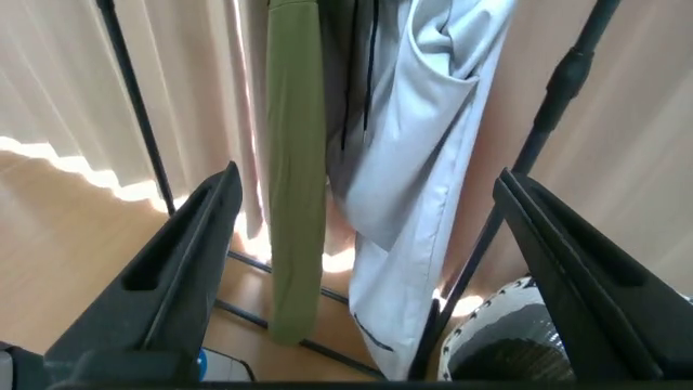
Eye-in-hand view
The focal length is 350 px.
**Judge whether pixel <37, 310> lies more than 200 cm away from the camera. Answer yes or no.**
No.

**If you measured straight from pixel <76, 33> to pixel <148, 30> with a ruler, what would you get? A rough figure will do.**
Approximately 22 cm.

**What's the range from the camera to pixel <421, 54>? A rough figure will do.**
Approximately 29 cm.

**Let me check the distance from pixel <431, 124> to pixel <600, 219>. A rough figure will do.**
Approximately 64 cm.

